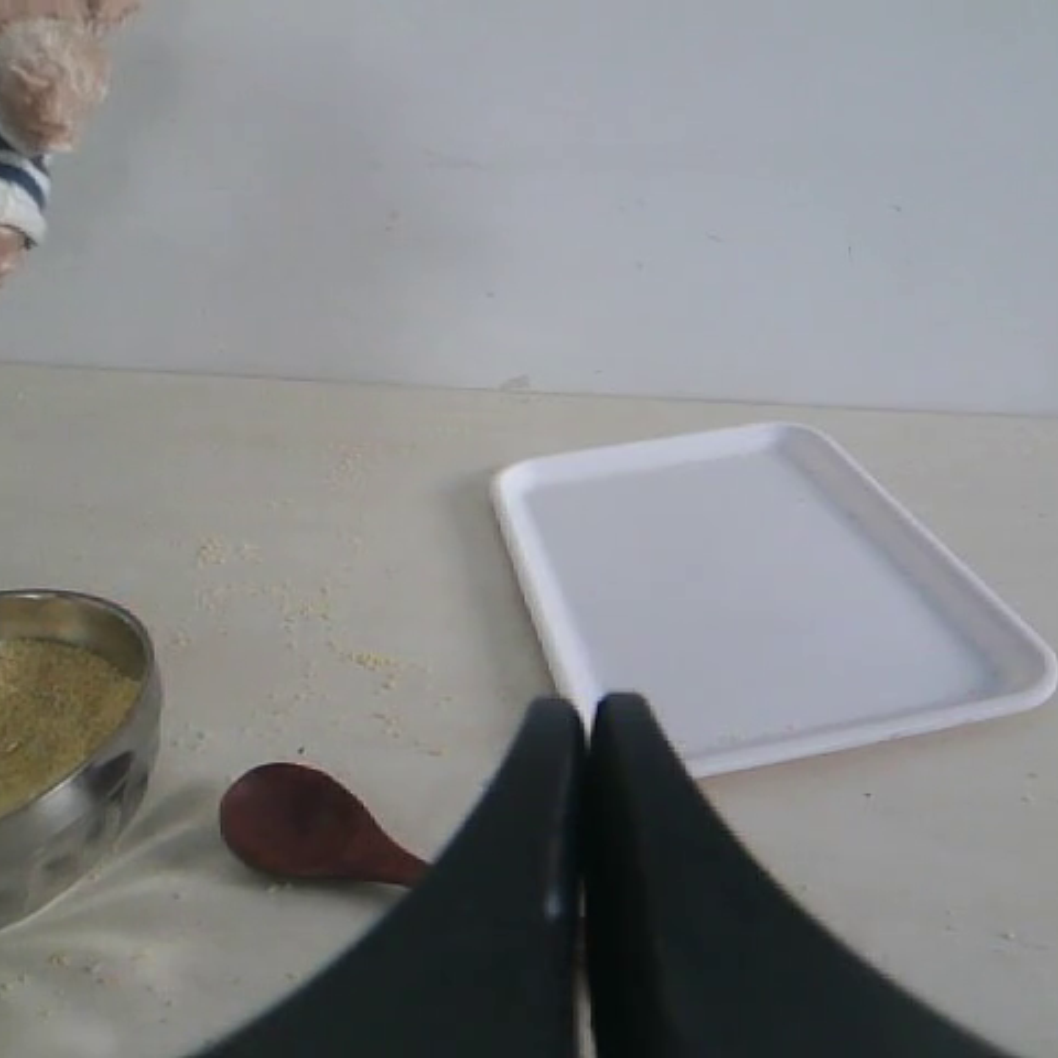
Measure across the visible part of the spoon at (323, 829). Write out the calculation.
Physical span ~ 3.9 cm
Edges: (321, 881), (327, 774)
Span in pixels = sqrt((327 - 321)**2 + (881 - 774)**2) = 107 px
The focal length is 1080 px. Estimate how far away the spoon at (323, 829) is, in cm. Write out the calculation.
Distance = focal length * physical span / span in pixels = 1080 * 3.9 / 107 = 39.4 cm
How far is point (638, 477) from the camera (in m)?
0.607
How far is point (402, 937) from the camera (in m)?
0.072
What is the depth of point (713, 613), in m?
0.490
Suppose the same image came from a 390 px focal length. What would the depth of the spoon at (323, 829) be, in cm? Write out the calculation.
Distance = focal length * physical span / span in pixels = 390 * 3.9 / 107 = 14.2 cm
